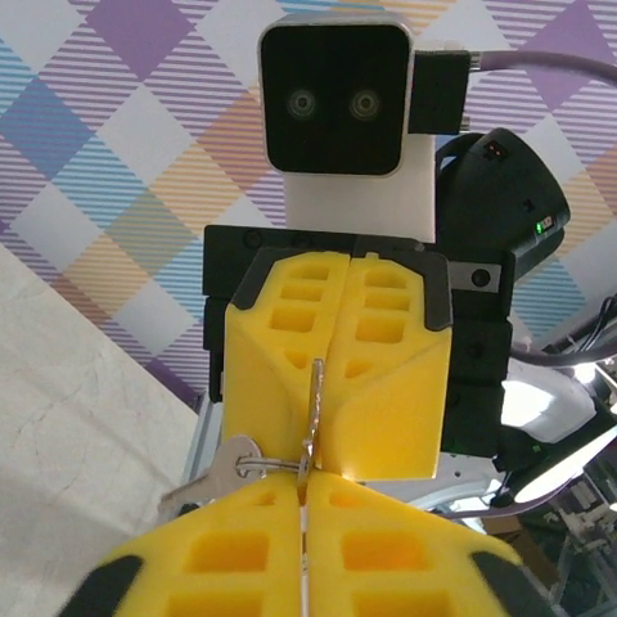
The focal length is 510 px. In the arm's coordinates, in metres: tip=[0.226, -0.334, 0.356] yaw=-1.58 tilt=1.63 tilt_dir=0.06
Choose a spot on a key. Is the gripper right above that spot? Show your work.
Key: at (225, 472)
Where the gripper would land: (304, 501)
Gap right in the picture: about -0.007 m
Gap up in the picture: about 0.015 m
Picture right, in the arm's axes = (cos(yaw), sin(yaw)) = (cos(-1.58), sin(-1.58)) = (-0.009, -1.000)
Picture up, in the arm's axes = (-sin(yaw), cos(yaw)) = (1.000, -0.009)
Move = gap right * picture right + gap up * picture up = -0.007 * (-0.009, -1.000) + 0.015 * (1.000, -0.009) = (0.015, 0.007) m
New position = tip + move = (0.226, -0.334) + (0.015, 0.007) = (0.241, -0.327) m
Length of the move = sqrt(0.015^2 + 0.007^2) = 0.017 m
Lined up (within 0.02 m)? 0.017 < 0.02, so yes
